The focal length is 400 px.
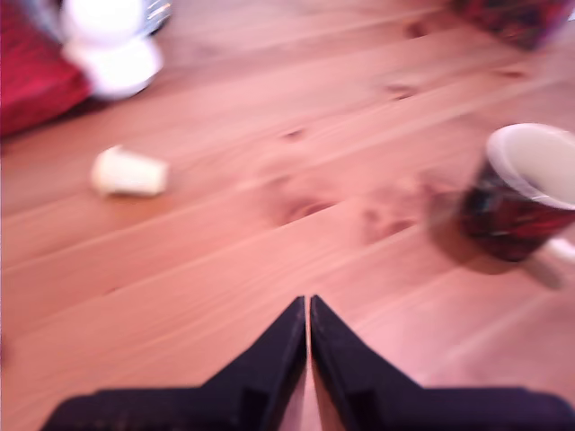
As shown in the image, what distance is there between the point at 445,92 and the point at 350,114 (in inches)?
4.84

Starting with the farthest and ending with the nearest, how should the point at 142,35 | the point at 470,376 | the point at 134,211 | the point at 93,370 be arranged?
the point at 142,35
the point at 134,211
the point at 470,376
the point at 93,370

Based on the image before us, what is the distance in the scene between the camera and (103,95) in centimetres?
38.1

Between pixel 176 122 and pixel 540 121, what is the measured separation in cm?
38.5

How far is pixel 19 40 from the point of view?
34.6cm

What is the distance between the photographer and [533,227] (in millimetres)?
284

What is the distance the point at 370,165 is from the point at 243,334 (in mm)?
196

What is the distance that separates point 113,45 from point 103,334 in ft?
0.810

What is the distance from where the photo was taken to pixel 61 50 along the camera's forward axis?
365 mm

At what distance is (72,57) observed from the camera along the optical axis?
36.1 cm

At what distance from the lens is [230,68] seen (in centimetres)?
43.9

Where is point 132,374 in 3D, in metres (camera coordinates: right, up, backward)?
(-0.095, -0.095, -0.247)

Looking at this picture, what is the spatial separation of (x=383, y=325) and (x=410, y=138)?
0.203m

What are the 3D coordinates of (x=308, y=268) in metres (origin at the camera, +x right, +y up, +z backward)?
(0.014, -0.038, -0.303)

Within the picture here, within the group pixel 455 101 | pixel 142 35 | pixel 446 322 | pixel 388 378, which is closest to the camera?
pixel 388 378

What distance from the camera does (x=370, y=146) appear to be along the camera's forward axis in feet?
1.282

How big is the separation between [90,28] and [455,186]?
1.115ft

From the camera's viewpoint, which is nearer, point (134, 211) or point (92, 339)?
point (92, 339)

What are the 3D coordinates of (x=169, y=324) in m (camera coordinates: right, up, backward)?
(-0.079, -0.070, -0.267)

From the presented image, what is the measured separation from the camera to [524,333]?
0.955 ft

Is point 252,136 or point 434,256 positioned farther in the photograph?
point 252,136

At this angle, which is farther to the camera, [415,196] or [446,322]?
[415,196]

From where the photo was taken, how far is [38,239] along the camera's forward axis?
0.294 meters
